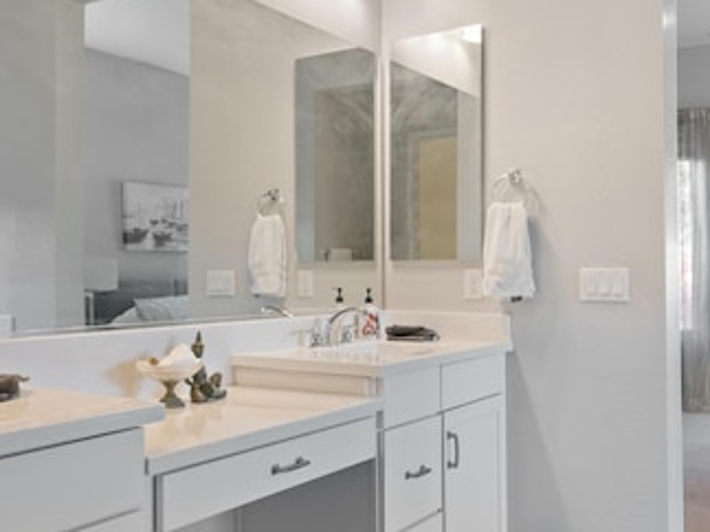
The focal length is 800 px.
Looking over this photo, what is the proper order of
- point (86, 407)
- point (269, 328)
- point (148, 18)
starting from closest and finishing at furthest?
point (86, 407) < point (148, 18) < point (269, 328)

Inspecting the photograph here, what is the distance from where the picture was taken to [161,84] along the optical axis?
2.21m

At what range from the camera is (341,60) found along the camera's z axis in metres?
3.00

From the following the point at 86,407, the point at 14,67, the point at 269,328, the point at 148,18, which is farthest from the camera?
the point at 269,328

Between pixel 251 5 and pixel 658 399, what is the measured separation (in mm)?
1839

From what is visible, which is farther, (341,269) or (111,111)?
(341,269)

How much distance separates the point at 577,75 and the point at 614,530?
5.14ft

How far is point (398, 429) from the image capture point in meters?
2.19

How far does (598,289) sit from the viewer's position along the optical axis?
9.15 feet

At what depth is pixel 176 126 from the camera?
2.26m

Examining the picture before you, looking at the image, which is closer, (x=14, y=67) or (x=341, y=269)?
(x=14, y=67)

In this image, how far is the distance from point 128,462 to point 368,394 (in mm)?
880

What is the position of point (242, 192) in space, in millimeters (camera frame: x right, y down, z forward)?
(-362, -236, 2534)

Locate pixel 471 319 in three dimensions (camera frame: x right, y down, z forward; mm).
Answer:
(428, 200, 3005)

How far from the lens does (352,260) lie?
3047mm

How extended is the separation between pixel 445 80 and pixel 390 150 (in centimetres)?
34

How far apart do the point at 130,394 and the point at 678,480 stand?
1916mm

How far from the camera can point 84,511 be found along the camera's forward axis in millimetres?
1259

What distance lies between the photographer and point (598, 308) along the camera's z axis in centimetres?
280

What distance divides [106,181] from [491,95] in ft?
5.13

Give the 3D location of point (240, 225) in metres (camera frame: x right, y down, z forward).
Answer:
(-0.37, -0.13, 2.52)

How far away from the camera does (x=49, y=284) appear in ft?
6.11
